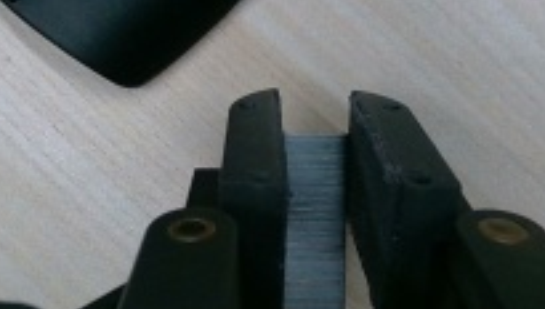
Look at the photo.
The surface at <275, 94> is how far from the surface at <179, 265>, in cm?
Around 6.0 cm, point to point.
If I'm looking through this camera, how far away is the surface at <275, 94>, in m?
It's roughly 0.120 m from the lens.
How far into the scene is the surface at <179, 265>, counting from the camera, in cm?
The depth is 6.6 cm.
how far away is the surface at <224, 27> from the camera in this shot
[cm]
The surface at <224, 27> sits about 12.1 cm away.
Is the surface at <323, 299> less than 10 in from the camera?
Yes.
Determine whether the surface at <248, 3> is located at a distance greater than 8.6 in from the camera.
No.
